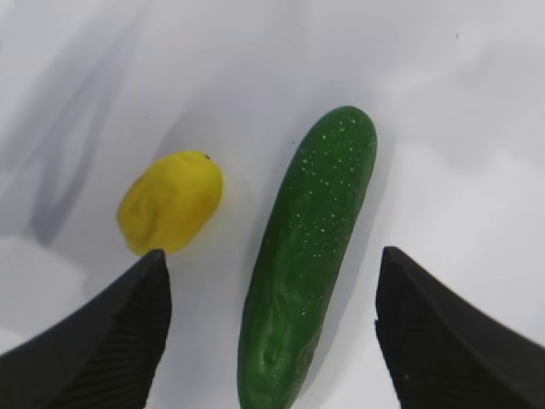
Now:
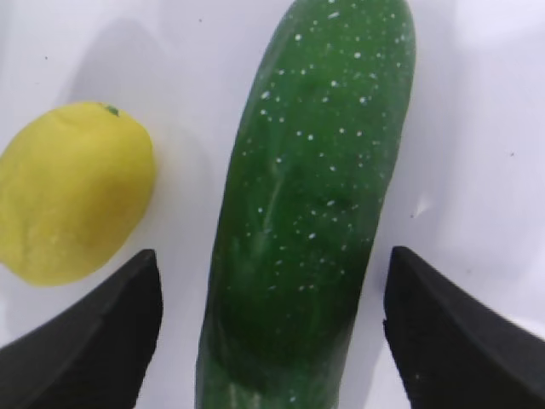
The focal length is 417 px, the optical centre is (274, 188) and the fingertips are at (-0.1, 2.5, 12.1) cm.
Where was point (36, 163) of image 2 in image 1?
[167, 181]
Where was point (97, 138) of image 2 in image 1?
[202, 171]
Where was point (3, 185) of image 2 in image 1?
[145, 191]
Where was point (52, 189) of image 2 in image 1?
[174, 197]
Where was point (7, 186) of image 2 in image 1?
[147, 192]
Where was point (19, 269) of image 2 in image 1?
[139, 244]
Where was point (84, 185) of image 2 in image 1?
[192, 196]
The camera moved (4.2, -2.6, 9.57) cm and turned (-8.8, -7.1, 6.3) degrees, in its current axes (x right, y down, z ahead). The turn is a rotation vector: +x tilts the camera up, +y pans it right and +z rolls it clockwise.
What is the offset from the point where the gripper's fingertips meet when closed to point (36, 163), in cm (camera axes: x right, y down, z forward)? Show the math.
Same point in image 1: (167, 181)
Lens distortion: small
Corrected for the turn = (167, 181) rotated by (8.8, 7.1, -6.3) degrees = (216, 126)
Shift in x = 216 - 36 = 180 px
Pixels from centre = 216 - 274 = -58 px
Depth = (focal length * move right - pixels from centre * move ahead) / shift = (417 * 4.2 - (-58) * 9.57) / 180 = (1751.4 - (-555.06)) / 180 = 2306.46 / 180 = 12.8 cm
Right of the camera = (x - centre x) * depth / focal length = (36 - 274) * 12.8 / 417 = -7.3 cm
Down from the camera = (y - centre y) * depth / focal length = (163 - 188) * 12.8 / 417 = -0.8 cm
From the fingertips = (right, down, depth) - fingertips = (-7.3, -0.8, 12.8) - (-0.1, 2.5, 12.1) = (-7.2, -3.3, 0.7) cm
Between the fingers? no
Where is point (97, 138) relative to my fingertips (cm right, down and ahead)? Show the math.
Same point in image 1: (202, 171)
Lens distortion: small
Corrected for the turn = (202, 171) rotated by (8.8, 7.1, -6.3) degrees = (249, 112)
Shift in x = 249 - 97 = 152 px
Pixels from centre = 249 - 274 = -25 px
Depth = (focal length * move right - pixels from centre * move ahead) / shift = (417 * 4.2 - (-25) * 9.57) / 152 = (1751.4 - (-239.25)) / 152 = 1990.65 / 152 = 13.1 cm
Right of the camera = (x - centre x) * depth / focal length = (97 - 274) * 13.1 / 417 = -5.6 cm
Down from the camera = (y - centre y) * depth / focal length = (138 - 188) * 13.1 / 417 = -1.6 cm
From the fingertips = (right, down, depth) - fingertips = (-5.6, -1.6, 13.1) - (-0.1, 2.5, 12.1) = (-5.5, -4.1, 1.0) cm
Between the fingers? no
